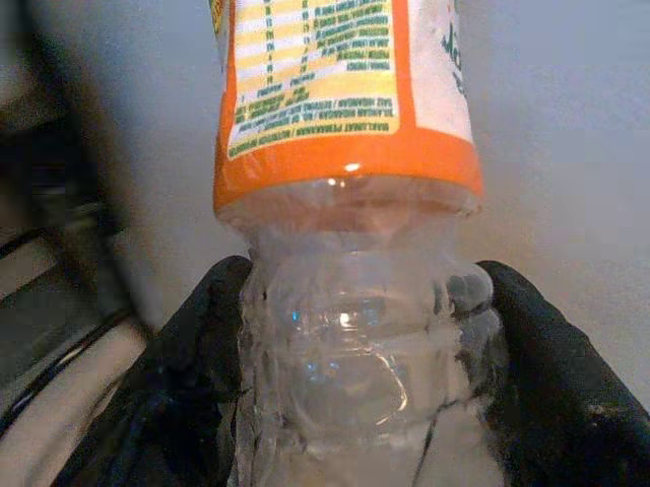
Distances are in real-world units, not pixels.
How far is it from the spot at column 359, row 132 over to the spot at column 228, row 88? -> Straight line: 2.7 cm.
Which is the far one, the spot at column 428, row 146 or the spot at column 69, row 202? -> The spot at column 69, row 202 is more distant.
Tell me the distance from the viewpoint to the spot at column 262, row 201. -> Its depth is about 6.6 cm.
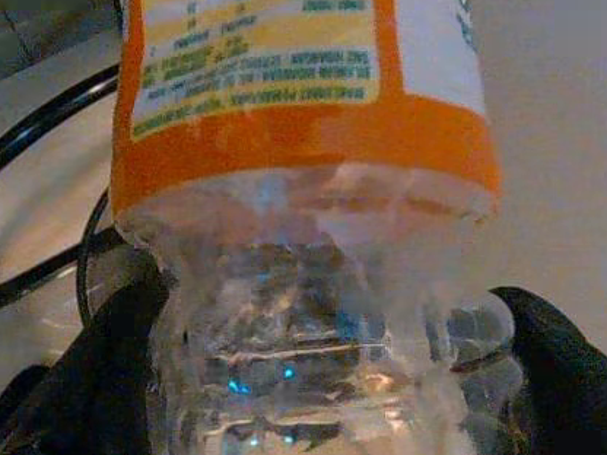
How far is it from the spot at column 137, row 178 over to the spot at column 267, row 369? -> Straight line: 2.7 cm.
Which is the far one, the spot at column 139, row 321 or the spot at column 3, row 16? -> The spot at column 3, row 16 is more distant.
Tell me the distance from the viewpoint to the spot at column 375, row 407. -> Its depth is about 7.1 cm.
